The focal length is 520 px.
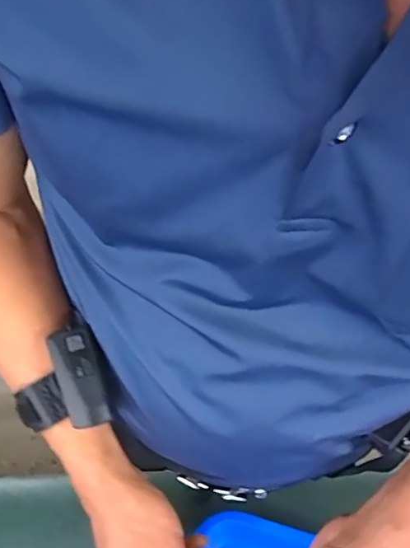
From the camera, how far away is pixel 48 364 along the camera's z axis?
1.235ft

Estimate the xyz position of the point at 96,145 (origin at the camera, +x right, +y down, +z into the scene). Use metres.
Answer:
(-0.045, -0.052, 0.229)

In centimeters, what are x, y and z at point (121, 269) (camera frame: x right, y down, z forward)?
(-4.8, -0.1, 30.4)

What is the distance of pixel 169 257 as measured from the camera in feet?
0.915

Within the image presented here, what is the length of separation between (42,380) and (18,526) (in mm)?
272

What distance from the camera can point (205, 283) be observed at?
0.280 metres

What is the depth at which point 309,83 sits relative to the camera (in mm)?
184

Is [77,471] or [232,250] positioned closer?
[232,250]

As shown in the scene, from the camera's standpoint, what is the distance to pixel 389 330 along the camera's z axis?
0.890 ft

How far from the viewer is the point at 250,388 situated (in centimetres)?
30.7

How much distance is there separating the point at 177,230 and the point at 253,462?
18.2 centimetres

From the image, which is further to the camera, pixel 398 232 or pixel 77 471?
pixel 77 471

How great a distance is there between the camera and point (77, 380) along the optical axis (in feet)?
1.150

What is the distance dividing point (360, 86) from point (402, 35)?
1.7 centimetres

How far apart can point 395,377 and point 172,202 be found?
0.164 metres

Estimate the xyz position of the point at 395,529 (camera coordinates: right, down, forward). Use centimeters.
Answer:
(13.0, 17.4, 33.8)

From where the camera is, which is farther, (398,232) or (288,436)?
(288,436)

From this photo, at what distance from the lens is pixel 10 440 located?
1.294 metres

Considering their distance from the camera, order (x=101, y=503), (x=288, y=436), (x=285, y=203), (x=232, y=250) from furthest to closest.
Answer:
(x=101, y=503)
(x=288, y=436)
(x=232, y=250)
(x=285, y=203)

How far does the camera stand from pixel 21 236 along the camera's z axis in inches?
15.34

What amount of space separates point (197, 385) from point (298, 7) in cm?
21.2

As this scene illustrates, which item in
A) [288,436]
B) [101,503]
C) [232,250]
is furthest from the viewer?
[101,503]

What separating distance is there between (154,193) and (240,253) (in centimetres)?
4.8
